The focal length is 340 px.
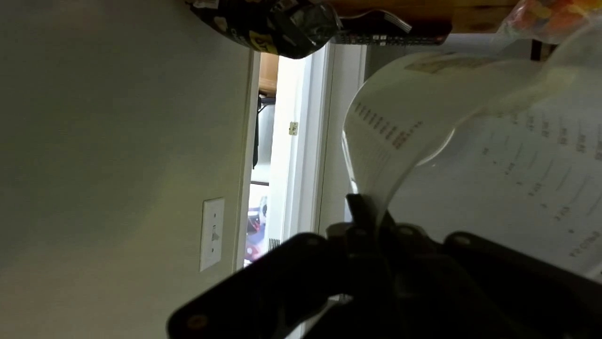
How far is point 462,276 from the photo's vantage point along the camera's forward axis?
9.4cm

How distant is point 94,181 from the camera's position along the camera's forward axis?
0.339 metres

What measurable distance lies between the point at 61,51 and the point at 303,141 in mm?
1175

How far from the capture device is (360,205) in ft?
0.502

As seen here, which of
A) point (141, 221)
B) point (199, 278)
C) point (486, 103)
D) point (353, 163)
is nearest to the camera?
point (486, 103)

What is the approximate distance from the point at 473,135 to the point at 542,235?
0.215 feet

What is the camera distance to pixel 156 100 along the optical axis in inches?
16.08

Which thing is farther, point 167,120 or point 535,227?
point 167,120

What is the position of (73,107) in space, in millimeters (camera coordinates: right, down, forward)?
(-208, -58, 312)

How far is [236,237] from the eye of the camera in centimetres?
61.3

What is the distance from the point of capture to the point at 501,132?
0.645ft

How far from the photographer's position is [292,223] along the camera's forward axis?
152.5 centimetres

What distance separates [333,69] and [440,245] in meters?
1.421

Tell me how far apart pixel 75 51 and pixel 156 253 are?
0.242 meters

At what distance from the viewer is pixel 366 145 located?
0.158 meters

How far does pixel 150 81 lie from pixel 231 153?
0.652 ft

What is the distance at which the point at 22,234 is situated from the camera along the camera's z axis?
281 mm

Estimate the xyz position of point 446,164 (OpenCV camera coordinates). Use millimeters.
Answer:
(88, -5, 213)

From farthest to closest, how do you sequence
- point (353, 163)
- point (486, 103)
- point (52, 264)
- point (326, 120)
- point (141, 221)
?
point (326, 120) → point (141, 221) → point (52, 264) → point (353, 163) → point (486, 103)

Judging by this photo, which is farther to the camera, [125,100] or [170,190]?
[170,190]

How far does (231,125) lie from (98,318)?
0.320m

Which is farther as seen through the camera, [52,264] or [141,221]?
[141,221]

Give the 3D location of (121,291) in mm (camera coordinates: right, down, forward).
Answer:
(-202, 132, 383)
